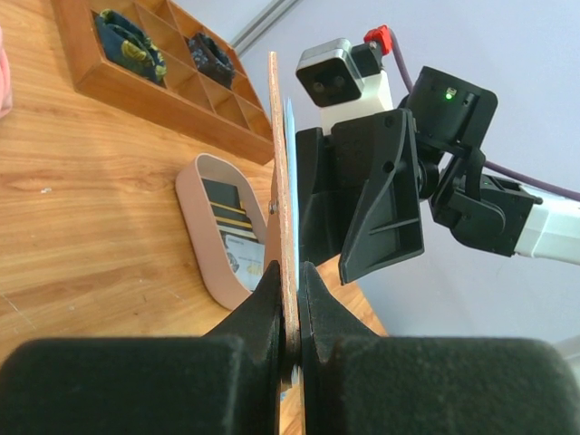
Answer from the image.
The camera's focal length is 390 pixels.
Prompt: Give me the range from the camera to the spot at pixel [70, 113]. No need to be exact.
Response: 39 cm.

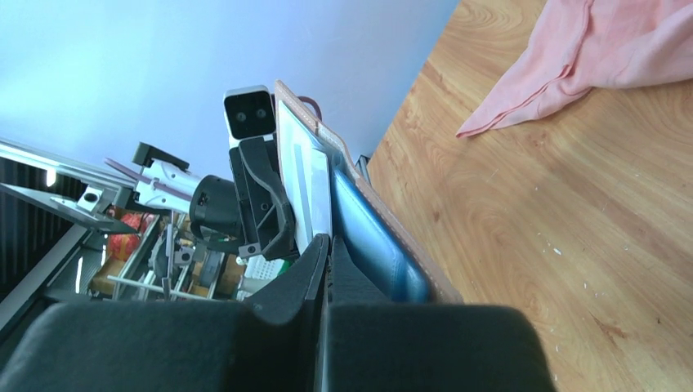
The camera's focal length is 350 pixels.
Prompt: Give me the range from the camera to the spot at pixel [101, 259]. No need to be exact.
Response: 433 cm.

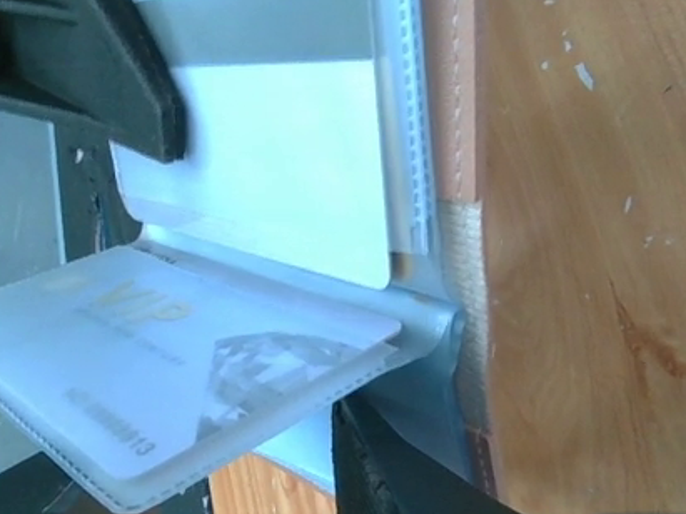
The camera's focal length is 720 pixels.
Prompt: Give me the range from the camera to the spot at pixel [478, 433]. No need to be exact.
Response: 12 cm.

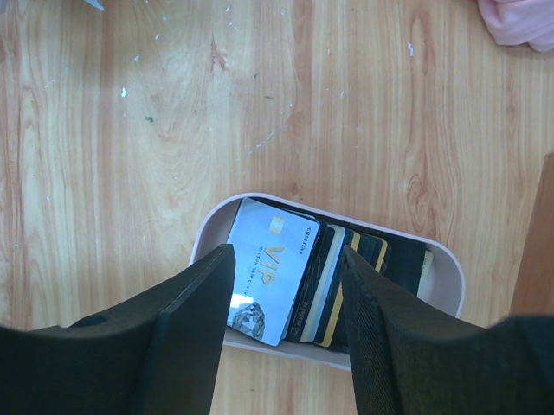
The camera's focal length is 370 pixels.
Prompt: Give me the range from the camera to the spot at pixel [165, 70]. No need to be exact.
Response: 27 cm.

